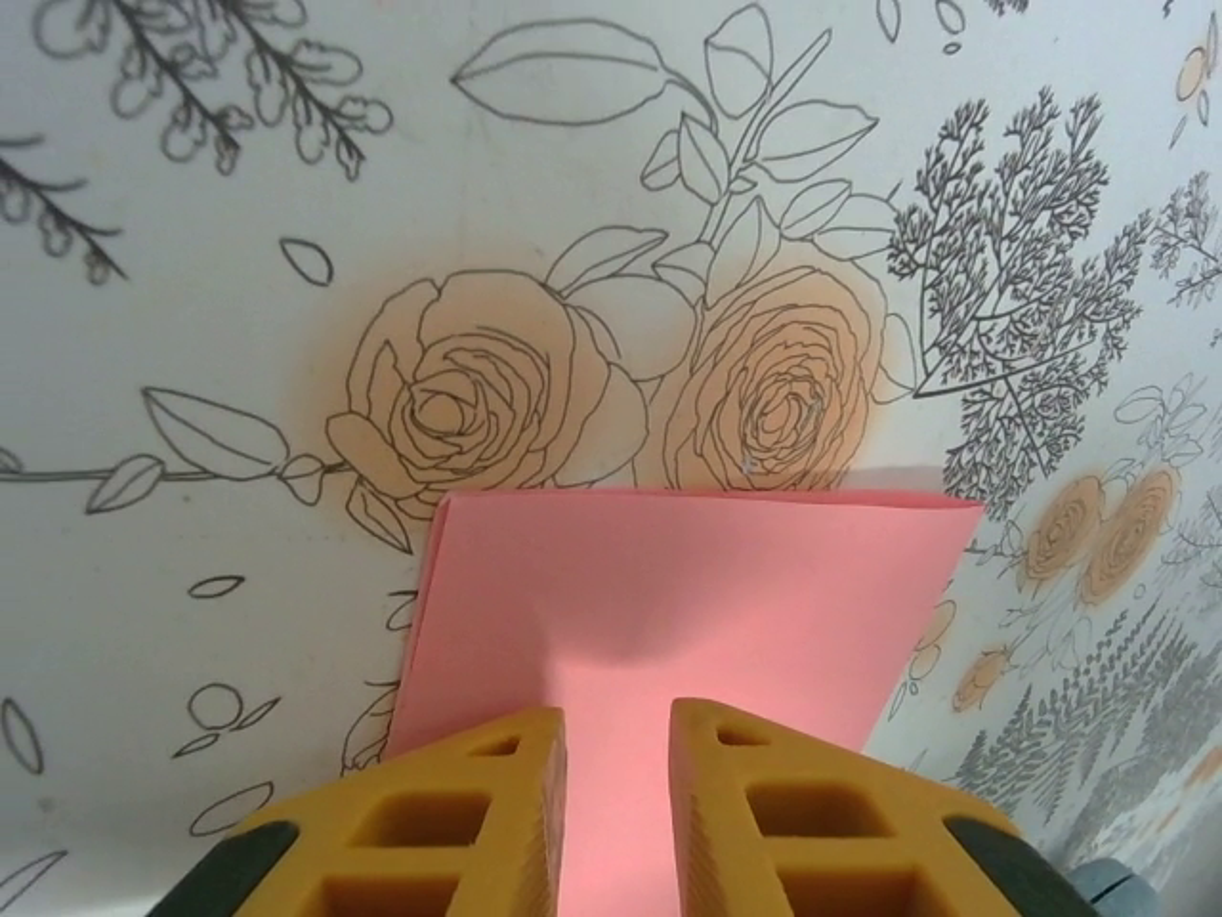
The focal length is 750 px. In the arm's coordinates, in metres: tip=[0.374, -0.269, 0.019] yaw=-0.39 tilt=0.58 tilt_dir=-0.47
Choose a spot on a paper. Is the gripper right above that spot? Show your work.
Paper: at (604, 606)
Going straight down, the gripper lands at: (589, 704)
Gap right in the picture ≈ 0.002 m
Gap up in the picture ≈ 0.016 m
Picture right, in the arm's axes = (cos(yaw), sin(yaw)) = (cos(-0.39), sin(-0.39)) = (0.925, -0.380)
Picture up, in the arm's axes = (-sin(yaw), cos(yaw)) = (0.380, 0.925)
Move = gap right * picture right + gap up * picture up = 0.002 * (0.925, -0.380) + 0.016 * (0.380, 0.925) = (0.008, 0.014) m
New position = tip + move = (0.374, -0.269) + (0.008, 0.014) = (0.382, -0.255) m
Distance to move = sqrt(0.008^2 + 0.014^2) = 0.016 m
Lined up (within 0.02 m)? 0.016 < 0.02, so yes
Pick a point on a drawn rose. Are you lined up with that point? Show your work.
Drawn rose: at (485, 386)
Going straight down, the gripper lands at: (589, 704)
Gap right in the picture ≈ -0.010 m
Gap up in the picture ≈ 0.047 m
Picture right, in the arm's axes = (cos(yaw), sin(yaw)) = (cos(-0.39), sin(-0.39)) = (0.925, -0.380)
Picture up, in the arm's axes = (-sin(yaw), cos(yaw)) = (0.380, 0.925)
Move = gap right * picture right + gap up * picture up = -0.010 * (0.925, -0.380) + 0.047 * (0.380, 0.925) = (0.009, 0.047) m
New position = tip + move = (0.374, -0.269) + (0.009, 0.047) = (0.383, -0.222) m
Distance to move = sqrt(0.009^2 + 0.047^2) = 0.048 m
Lined up (within 0.02 m)? 0.048 >= 0.02, so no
